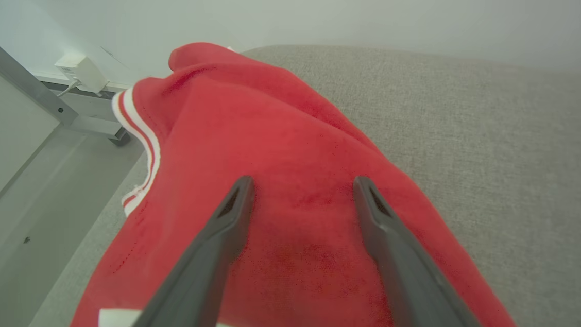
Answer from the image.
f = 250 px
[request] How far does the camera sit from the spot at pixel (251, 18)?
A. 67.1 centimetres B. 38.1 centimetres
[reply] B
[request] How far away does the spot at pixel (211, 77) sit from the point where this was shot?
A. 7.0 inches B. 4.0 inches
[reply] A
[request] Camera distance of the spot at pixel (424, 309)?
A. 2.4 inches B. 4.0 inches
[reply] A
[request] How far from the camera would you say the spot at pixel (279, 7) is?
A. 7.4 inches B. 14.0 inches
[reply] B
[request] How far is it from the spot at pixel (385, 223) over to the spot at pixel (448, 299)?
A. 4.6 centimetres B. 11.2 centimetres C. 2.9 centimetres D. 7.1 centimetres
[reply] C
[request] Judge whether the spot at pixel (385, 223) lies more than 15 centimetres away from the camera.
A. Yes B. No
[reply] B
